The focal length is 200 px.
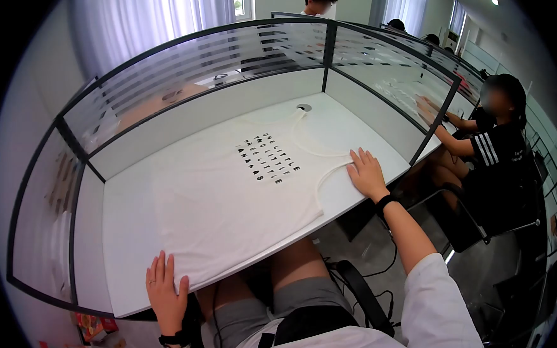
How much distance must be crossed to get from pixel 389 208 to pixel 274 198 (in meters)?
0.27

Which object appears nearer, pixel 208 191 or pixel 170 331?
pixel 170 331

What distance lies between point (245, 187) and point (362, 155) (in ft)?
1.15

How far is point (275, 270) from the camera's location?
0.56 m

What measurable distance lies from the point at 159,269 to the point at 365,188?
20.83 inches

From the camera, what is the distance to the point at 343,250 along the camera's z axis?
1.18 meters

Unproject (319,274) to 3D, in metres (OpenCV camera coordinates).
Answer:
(0.124, 0.305, 0.529)

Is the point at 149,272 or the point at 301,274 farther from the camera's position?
the point at 301,274

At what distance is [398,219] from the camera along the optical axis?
0.34 meters

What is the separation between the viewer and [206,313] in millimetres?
435

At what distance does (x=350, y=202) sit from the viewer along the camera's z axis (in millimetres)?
465

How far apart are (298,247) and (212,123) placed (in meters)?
0.51

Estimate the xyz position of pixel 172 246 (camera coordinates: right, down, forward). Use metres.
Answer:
(-0.255, 0.167, 0.392)

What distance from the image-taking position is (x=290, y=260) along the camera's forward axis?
0.56 meters

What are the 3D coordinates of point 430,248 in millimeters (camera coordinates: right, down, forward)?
(284, 132, 262)

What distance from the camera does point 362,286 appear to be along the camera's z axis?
0.41 m

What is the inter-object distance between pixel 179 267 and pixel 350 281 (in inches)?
16.88

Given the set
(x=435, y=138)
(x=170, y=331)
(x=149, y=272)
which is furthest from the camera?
(x=435, y=138)

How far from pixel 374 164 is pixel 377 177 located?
0.06m

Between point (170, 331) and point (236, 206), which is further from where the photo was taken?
point (236, 206)

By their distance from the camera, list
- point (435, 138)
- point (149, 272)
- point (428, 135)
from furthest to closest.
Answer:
point (435, 138) → point (428, 135) → point (149, 272)

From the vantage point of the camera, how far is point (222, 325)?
39.5 centimetres

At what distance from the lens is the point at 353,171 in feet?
1.65
